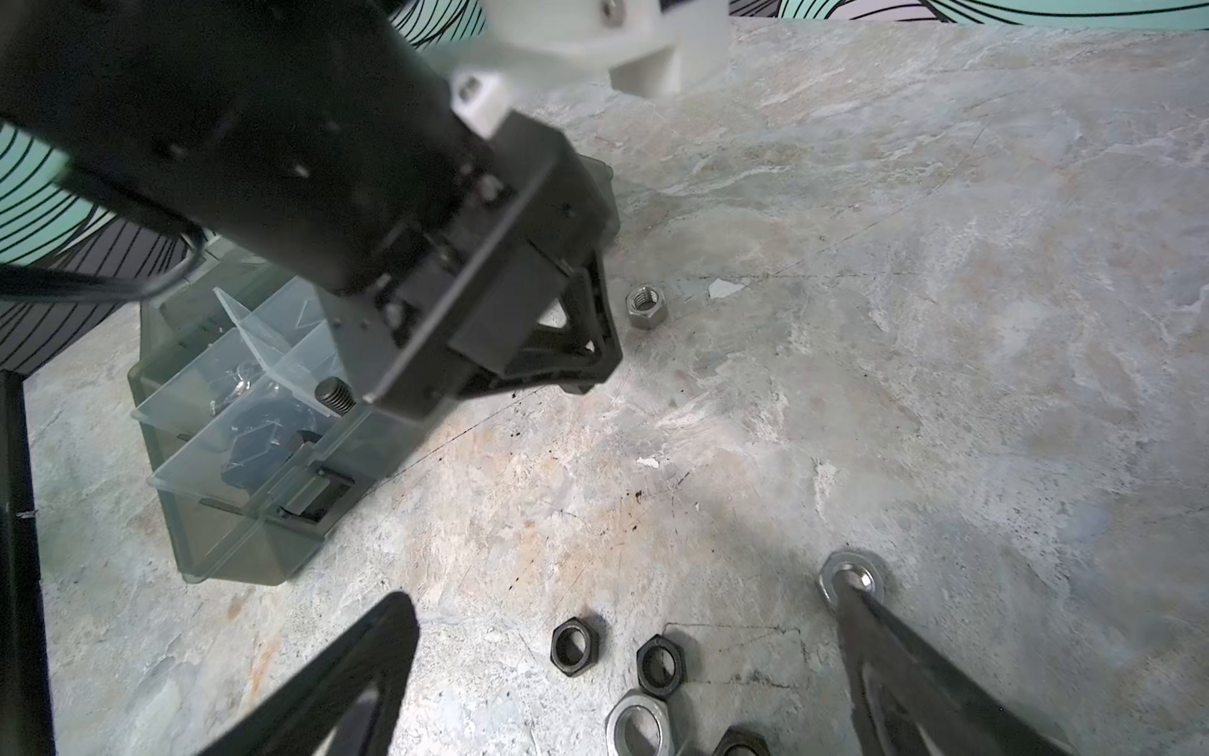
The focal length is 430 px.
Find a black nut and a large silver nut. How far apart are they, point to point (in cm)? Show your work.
Black nut: at (661, 681), depth ≈ 16.5 cm
Large silver nut: at (644, 300), depth ≈ 26.5 cm
Difference in the image plane ≈ 15.4 cm
Depth difference = 26.5 - 16.5 = 10.0 cm
Distance = sqrt(difference in the image plane^2 + depth difference^2) = sqrt(15.4^2 + 10.0^2) = 18.4 cm
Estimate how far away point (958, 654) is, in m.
0.15
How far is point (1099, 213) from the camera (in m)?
0.22
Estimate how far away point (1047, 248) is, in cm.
22.1
